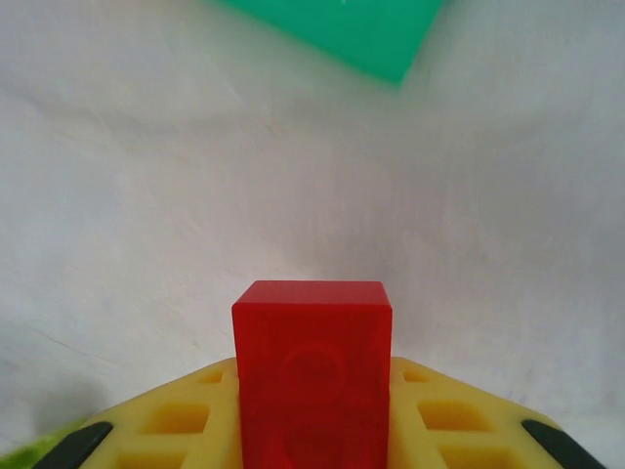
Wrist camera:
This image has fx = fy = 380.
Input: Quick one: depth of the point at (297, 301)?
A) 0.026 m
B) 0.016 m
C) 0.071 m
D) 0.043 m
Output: C
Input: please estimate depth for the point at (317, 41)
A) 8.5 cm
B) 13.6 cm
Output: B
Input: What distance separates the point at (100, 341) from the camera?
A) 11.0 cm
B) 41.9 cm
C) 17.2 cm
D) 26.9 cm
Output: C
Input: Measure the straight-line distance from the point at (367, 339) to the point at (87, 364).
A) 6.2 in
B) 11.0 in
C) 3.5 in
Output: A
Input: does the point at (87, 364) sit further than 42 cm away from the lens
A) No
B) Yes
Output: A
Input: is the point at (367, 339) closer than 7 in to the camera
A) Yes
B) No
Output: A
